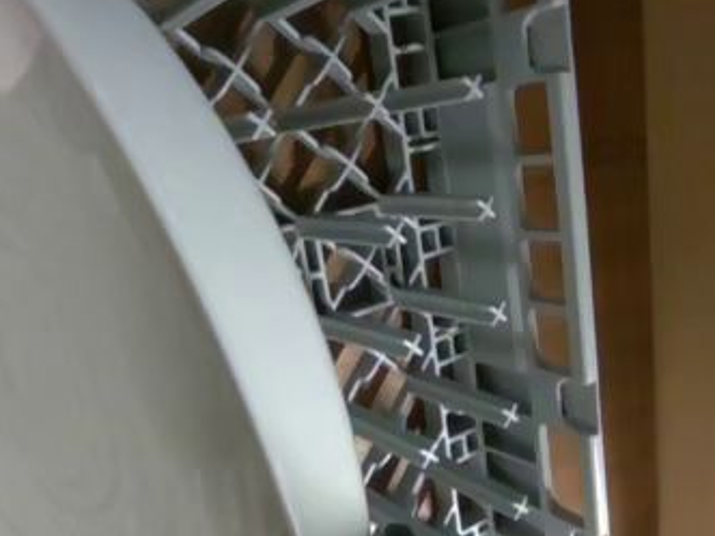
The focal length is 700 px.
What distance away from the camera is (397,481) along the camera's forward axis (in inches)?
16.78

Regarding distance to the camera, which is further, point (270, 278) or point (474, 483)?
point (474, 483)

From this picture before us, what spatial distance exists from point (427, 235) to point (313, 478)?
0.34 m

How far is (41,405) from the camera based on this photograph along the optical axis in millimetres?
156

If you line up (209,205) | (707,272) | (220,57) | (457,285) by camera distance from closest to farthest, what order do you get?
(209,205) → (220,57) → (457,285) → (707,272)

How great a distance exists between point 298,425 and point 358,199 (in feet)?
1.04

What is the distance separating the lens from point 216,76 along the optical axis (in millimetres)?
335

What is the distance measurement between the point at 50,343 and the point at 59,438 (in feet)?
0.08

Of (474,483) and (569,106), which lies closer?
(569,106)

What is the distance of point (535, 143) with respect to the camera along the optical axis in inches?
14.41

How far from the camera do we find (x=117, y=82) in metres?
0.07

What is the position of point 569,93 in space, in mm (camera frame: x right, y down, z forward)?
(101, -83, 342)

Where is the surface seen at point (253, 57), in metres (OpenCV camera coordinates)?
(-0.052, -0.104, 0.348)

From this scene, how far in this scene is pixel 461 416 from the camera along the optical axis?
0.44 m

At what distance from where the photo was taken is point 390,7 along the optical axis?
382mm

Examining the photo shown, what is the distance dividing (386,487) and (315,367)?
0.36 meters

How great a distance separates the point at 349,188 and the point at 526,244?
99mm

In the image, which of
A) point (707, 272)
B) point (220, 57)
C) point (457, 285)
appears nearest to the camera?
point (220, 57)

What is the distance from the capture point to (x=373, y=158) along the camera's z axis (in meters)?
0.39

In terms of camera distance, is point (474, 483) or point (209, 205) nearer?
point (209, 205)

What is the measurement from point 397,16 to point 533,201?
12.5cm

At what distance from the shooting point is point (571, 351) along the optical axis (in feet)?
1.22

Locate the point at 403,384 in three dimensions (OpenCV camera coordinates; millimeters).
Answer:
(27, 70, 417)
